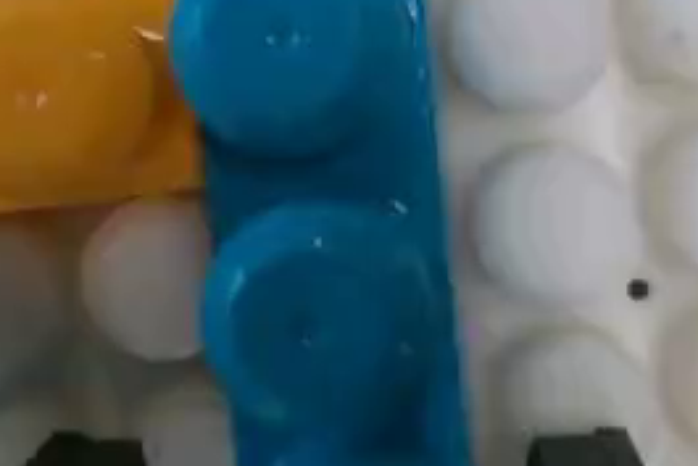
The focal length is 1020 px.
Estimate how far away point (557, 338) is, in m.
0.167
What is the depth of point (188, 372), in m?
0.167
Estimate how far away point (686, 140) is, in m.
0.166
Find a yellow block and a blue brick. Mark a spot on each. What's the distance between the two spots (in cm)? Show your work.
Yellow block: at (6, 98), depth ≈ 11.9 cm
Blue brick: at (298, 19), depth ≈ 11.3 cm
Difference across the image ≈ 3.6 cm
Depth difference = 11.9 − 11.3 = 0.6 cm
Straight-line distance = √(difference across the image² + depth difference²) = √(3.6² + 0.6²) = 3.6 cm
